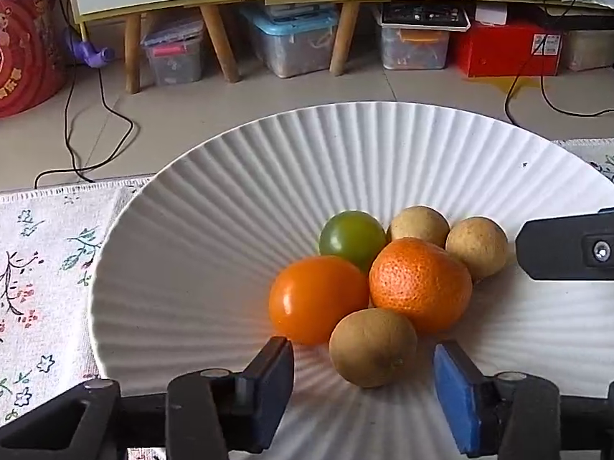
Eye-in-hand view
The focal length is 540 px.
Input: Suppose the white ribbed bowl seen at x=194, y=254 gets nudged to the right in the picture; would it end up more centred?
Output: yes
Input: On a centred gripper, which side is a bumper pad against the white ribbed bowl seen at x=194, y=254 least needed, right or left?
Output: right
